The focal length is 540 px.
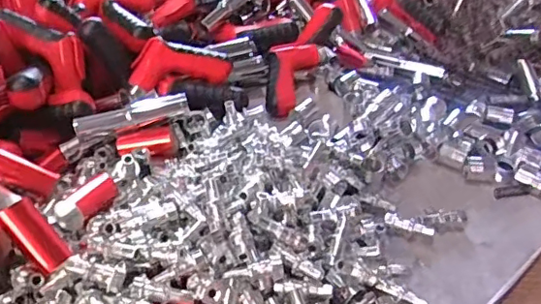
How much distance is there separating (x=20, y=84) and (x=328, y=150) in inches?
13.71

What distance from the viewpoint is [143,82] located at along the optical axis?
69.1cm

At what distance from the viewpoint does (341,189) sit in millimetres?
602

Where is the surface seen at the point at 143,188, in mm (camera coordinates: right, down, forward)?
(-127, 36, 546)

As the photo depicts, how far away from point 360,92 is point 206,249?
0.39 metres

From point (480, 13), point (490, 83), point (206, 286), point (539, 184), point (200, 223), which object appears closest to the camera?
point (206, 286)

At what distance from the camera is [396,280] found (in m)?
0.53

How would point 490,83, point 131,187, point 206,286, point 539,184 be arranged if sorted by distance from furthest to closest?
point 490,83 > point 539,184 > point 131,187 > point 206,286

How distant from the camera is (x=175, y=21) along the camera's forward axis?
824mm

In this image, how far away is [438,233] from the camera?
59.6 cm

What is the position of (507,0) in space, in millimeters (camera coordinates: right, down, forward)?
(430, -275, 988)

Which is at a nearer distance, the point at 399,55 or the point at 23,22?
the point at 23,22

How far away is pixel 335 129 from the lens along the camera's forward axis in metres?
0.75

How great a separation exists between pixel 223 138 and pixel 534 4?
72.0 cm

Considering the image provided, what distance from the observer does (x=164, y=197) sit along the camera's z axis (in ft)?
1.70

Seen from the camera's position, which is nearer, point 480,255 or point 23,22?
point 480,255

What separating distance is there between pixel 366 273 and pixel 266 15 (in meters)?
0.56

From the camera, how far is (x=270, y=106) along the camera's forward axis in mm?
766

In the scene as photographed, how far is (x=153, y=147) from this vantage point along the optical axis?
610 millimetres

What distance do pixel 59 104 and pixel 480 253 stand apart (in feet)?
1.61

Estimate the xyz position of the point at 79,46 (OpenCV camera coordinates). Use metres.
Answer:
(-0.230, -0.127, 0.657)

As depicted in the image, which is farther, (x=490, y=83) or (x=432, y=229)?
(x=490, y=83)

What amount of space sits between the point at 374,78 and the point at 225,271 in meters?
0.47
